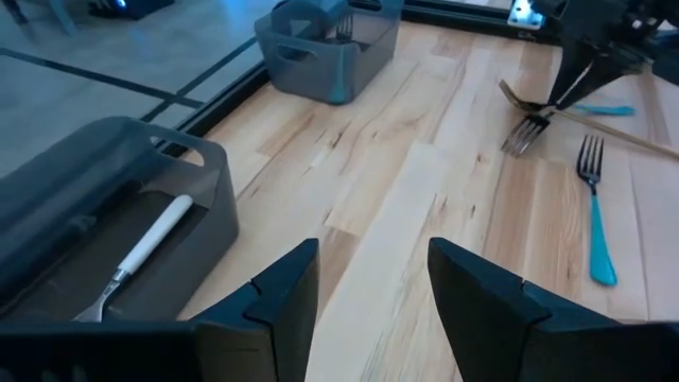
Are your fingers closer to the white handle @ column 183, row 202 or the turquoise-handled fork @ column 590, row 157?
The white handle.
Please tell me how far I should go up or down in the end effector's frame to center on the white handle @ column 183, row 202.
5.9 cm down.
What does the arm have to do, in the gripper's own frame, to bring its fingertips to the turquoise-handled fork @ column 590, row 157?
25.4 cm to the right, 3.2 cm down, 26.1 cm forward.
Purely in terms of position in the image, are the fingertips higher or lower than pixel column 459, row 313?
Higher.
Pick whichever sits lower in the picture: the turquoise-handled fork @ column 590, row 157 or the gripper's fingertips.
The gripper's fingertips.
